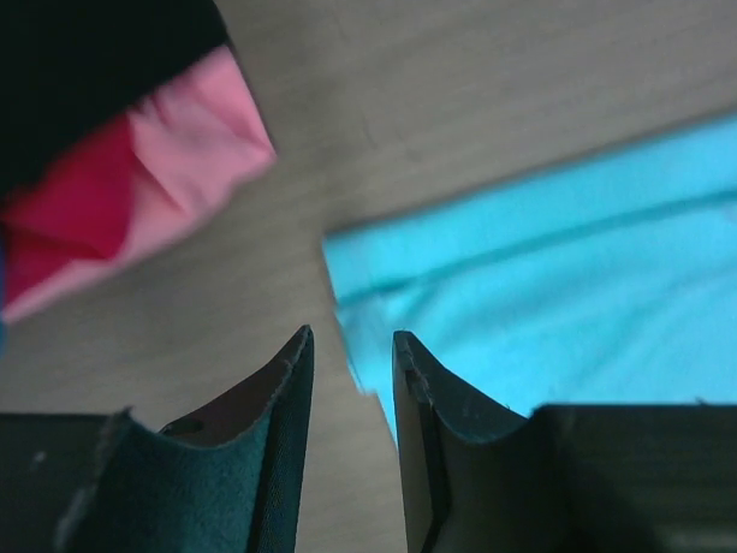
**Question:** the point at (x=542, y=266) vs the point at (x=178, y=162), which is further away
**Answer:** point at (x=542, y=266)

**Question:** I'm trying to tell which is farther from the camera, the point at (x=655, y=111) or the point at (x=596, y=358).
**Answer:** point at (x=596, y=358)

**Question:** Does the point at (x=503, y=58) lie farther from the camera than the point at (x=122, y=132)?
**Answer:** Yes.

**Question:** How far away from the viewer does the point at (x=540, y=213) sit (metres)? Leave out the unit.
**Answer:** 0.217

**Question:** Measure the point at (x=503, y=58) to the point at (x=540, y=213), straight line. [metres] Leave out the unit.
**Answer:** 0.069

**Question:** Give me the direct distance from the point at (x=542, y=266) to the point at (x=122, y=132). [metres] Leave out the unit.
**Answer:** 0.184

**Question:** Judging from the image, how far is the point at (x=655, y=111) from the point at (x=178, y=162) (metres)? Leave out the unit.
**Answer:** 0.201

